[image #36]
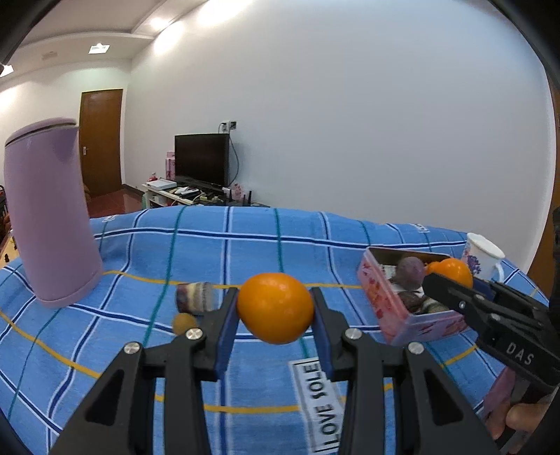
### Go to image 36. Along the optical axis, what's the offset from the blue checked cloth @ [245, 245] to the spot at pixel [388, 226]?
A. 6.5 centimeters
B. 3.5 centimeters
A

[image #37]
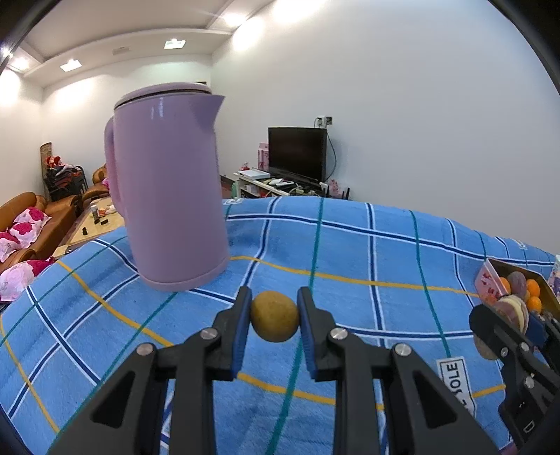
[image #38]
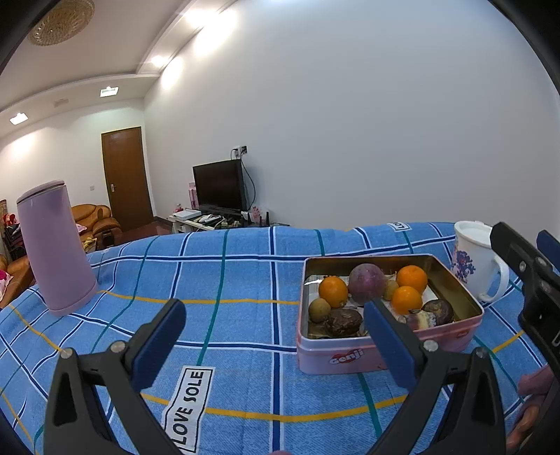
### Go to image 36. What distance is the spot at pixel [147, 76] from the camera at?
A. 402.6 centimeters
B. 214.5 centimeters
B

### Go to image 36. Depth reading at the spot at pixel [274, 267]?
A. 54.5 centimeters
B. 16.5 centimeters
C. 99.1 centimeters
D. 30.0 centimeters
D

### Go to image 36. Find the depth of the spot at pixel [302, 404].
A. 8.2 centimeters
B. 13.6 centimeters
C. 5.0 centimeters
B

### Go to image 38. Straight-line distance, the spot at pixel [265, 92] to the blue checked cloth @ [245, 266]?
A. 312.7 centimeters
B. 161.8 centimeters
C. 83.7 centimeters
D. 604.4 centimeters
B

